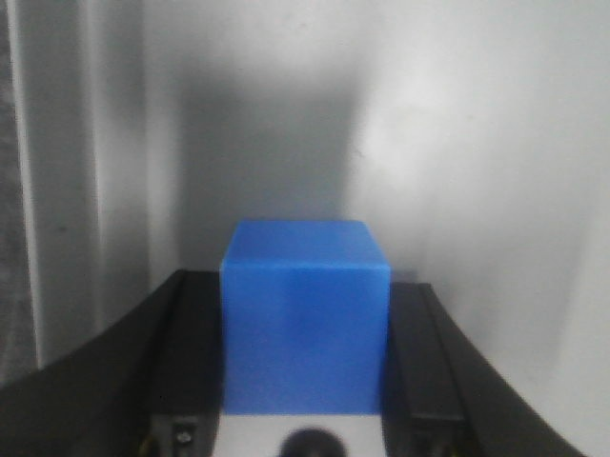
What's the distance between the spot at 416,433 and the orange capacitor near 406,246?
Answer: no orange capacitor in this image
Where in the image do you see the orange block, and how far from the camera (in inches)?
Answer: not in view
